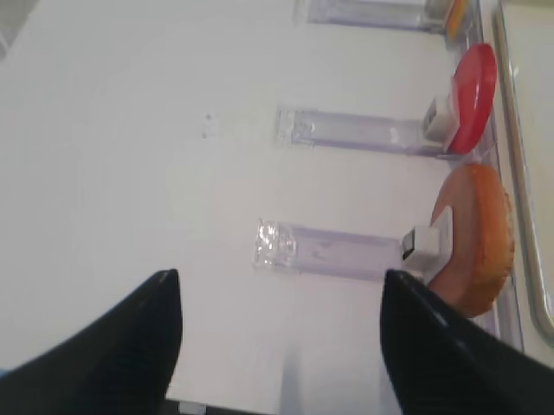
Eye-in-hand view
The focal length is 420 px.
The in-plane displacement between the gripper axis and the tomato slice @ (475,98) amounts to 14.1 cm right and 1.8 cm up.
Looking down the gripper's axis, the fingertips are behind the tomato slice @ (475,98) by 20.2 cm.
